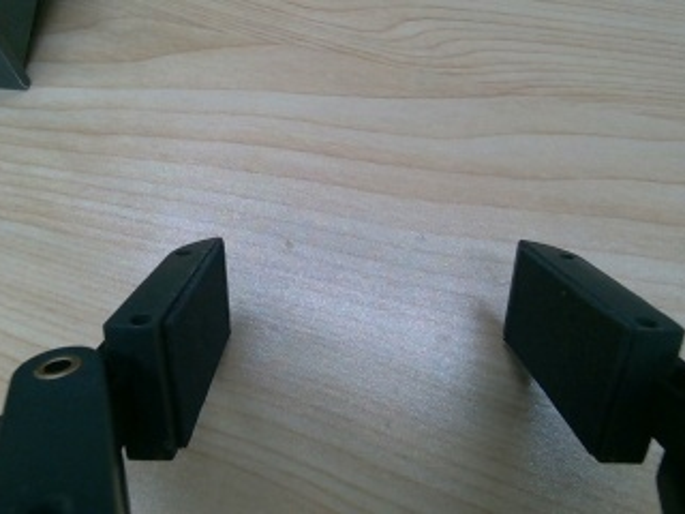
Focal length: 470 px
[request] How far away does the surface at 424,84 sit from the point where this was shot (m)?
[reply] 0.145 metres
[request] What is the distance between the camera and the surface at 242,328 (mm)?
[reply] 107 millimetres
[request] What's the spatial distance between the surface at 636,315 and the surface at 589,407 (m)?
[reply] 0.016 metres
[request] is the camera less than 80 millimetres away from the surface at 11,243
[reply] No
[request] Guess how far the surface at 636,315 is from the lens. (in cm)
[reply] 6.6 centimetres
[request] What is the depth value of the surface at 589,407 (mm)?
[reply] 71 millimetres
